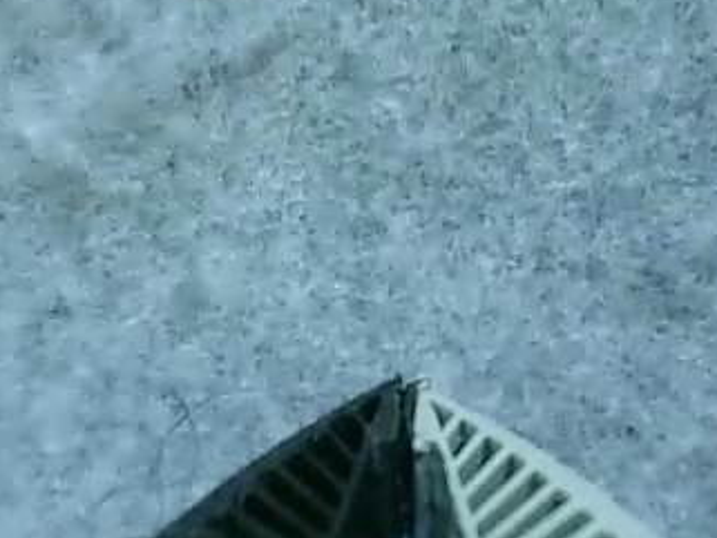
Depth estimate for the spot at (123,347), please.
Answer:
~14.7 cm
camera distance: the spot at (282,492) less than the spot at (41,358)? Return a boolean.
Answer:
True
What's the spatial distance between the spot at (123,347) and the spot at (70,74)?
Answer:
~4.1 cm
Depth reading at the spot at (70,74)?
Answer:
~15.2 cm
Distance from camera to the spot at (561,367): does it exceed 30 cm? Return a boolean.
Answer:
False
